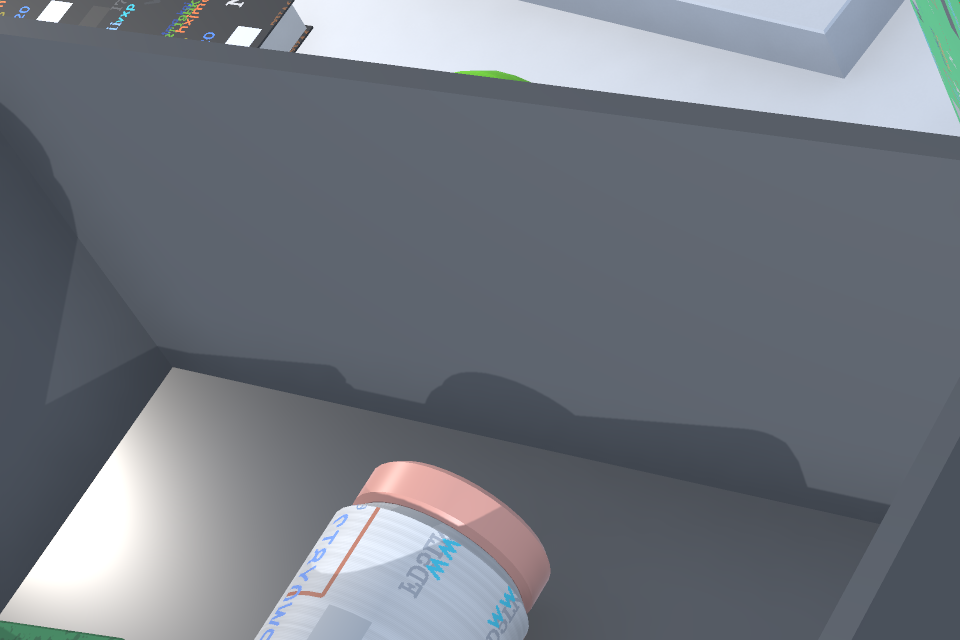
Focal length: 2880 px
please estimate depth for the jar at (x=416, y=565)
79.9 centimetres.

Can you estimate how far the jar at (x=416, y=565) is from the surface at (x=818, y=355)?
12.7 centimetres.

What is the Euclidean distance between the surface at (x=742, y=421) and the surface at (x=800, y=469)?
2.2 centimetres.

